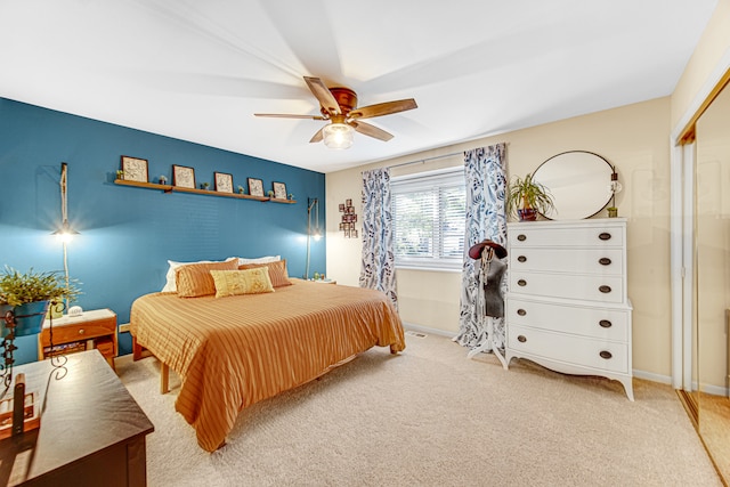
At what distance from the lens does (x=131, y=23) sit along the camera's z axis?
1.72m

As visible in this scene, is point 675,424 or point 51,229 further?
point 51,229

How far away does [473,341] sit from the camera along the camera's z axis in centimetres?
359

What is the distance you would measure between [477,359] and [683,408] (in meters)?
1.50

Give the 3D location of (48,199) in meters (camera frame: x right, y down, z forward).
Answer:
(-2.90, -0.41, 2.85)

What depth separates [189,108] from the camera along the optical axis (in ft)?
9.28

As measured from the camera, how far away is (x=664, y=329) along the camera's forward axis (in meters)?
2.65

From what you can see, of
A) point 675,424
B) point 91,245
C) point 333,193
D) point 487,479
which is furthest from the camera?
point 333,193

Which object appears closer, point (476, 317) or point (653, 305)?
point (653, 305)

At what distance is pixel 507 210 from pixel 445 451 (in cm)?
249

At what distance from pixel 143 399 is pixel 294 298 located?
1.41 meters

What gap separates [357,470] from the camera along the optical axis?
1.71m

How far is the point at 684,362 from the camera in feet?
8.25

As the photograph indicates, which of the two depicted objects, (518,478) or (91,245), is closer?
(518,478)

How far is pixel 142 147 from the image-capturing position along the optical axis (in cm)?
339

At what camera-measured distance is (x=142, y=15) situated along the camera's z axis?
5.46 feet

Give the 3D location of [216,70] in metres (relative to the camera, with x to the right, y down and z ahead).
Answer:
(-1.05, -1.22, 2.19)

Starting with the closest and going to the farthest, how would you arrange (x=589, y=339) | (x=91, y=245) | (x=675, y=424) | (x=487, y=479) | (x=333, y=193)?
1. (x=487, y=479)
2. (x=675, y=424)
3. (x=589, y=339)
4. (x=91, y=245)
5. (x=333, y=193)

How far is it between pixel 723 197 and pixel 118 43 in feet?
13.1

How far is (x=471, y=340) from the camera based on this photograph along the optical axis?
3609 millimetres

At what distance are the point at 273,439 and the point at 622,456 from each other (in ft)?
6.80

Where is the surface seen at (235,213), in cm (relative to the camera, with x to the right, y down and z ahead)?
(-175, -40, 420)

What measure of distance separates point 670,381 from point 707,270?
1009 millimetres
